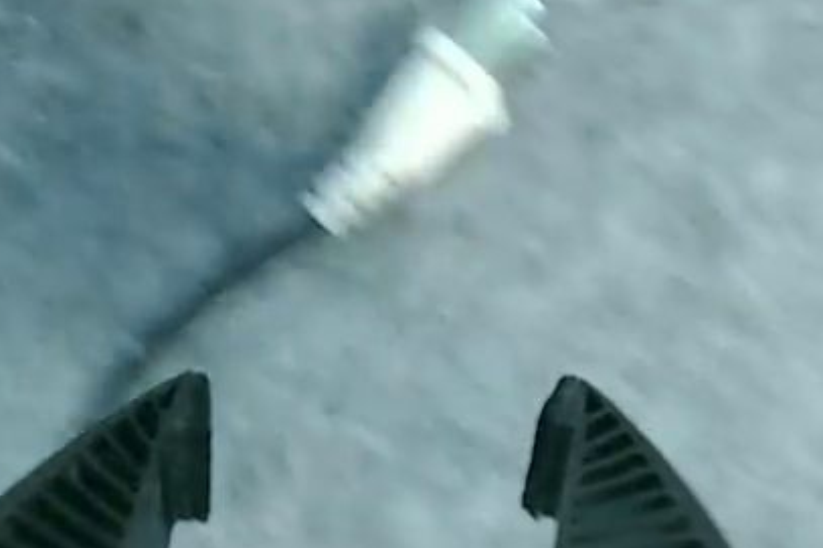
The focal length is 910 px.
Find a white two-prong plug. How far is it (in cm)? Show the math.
Location: (431, 116)
Edge pixels: (385, 81), (476, 145)
Size in pixels = √((476 − 385)² + (145 − 81)²) = 111 px
Physical size ≈ 2.1 cm
Distance from the camera = focal length × physical size / size in pixels = 910 × 2.1 / 111 = 17.2 cm
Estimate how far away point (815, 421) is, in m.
0.17
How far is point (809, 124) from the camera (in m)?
0.17
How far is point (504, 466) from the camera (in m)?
0.17
